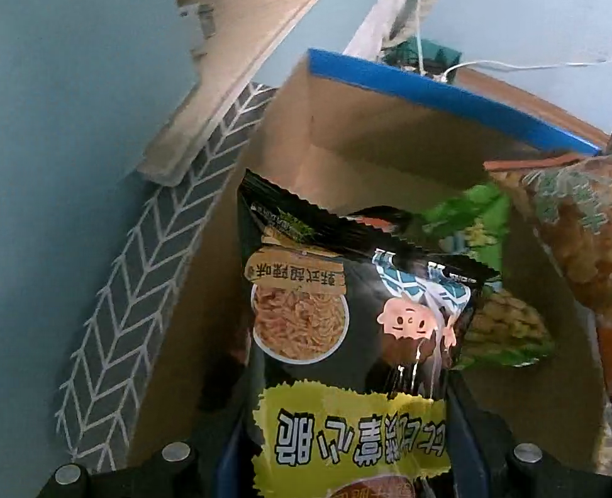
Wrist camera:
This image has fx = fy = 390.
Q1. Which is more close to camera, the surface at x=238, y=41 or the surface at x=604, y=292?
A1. The surface at x=604, y=292

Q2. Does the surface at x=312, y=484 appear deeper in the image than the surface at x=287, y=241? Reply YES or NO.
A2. NO

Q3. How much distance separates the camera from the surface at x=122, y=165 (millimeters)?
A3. 283 mm

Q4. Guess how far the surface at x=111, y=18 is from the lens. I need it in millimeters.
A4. 202 mm

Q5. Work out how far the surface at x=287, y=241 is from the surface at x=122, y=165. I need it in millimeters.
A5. 240 mm

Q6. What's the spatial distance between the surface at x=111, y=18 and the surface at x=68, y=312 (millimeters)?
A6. 219 mm

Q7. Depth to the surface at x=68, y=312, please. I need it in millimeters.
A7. 268 mm

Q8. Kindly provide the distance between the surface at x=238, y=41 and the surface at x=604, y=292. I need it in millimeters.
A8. 388 mm

